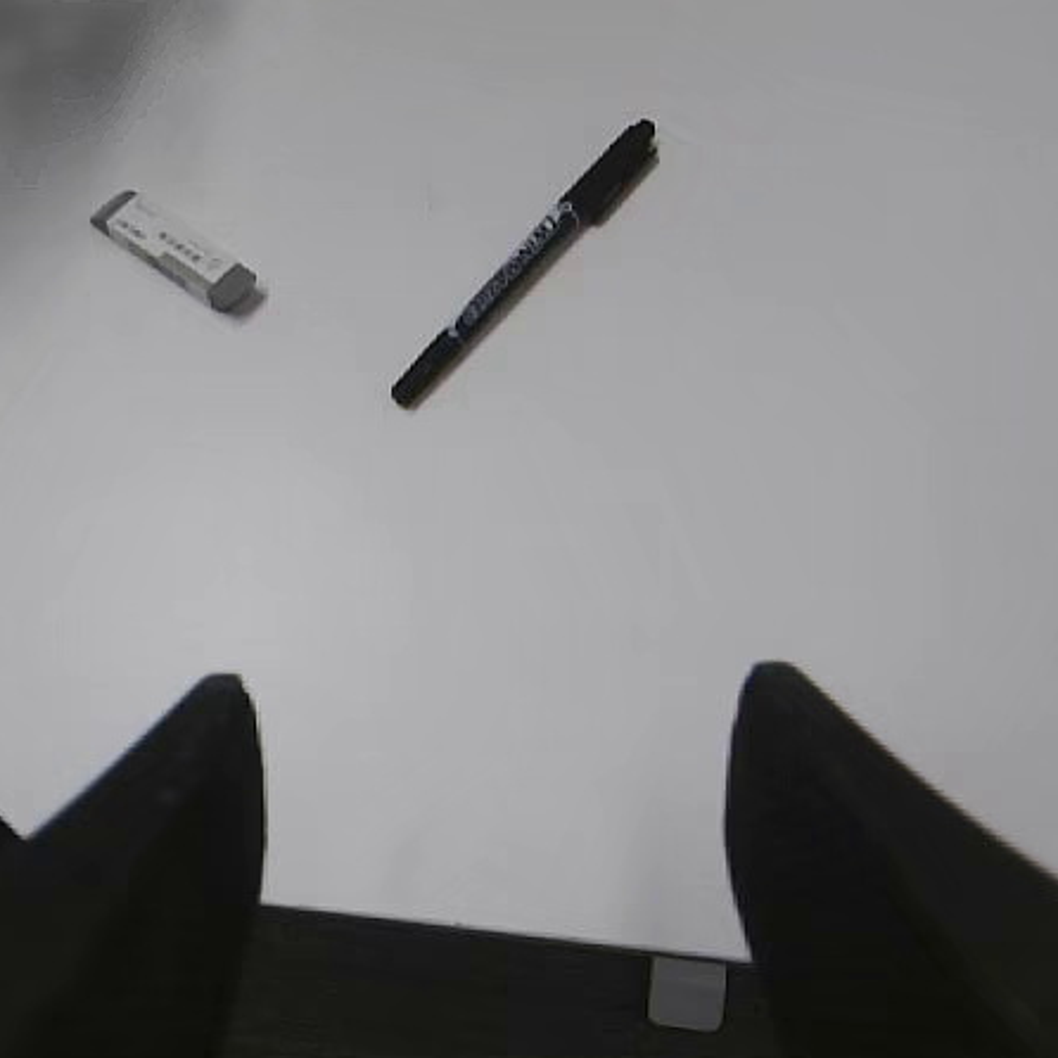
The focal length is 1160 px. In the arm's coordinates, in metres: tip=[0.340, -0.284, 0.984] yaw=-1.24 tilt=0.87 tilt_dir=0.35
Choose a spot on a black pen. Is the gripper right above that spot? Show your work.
Black pen: at (589, 200)
Where the gripper would land: (504, 950)
Error right in the image ≈ 0.031 m
Error up in the image ≈ 0.235 m
Image right, in the arm's axes = (cos(yaw), sin(yaw)) = (cos(-1.24), sin(-1.24)) = (0.325, -0.946)
Image up, in the arm's axes = (-sin(yaw), cos(yaw)) = (0.946, 0.325)
Move = error right × image right + error up × image up = 0.031 × (0.325, -0.946) + 0.235 × (0.946, 0.325) = (0.232, 0.047) m
Goal = tip + move = (0.340, -0.284) + (0.232, 0.047) = (0.572, -0.237) m
Length of the move = √(0.232² + 0.047²) = 0.237 m
Lined up (within 0.02 m)? 0.237 ≥ 0.02, so no
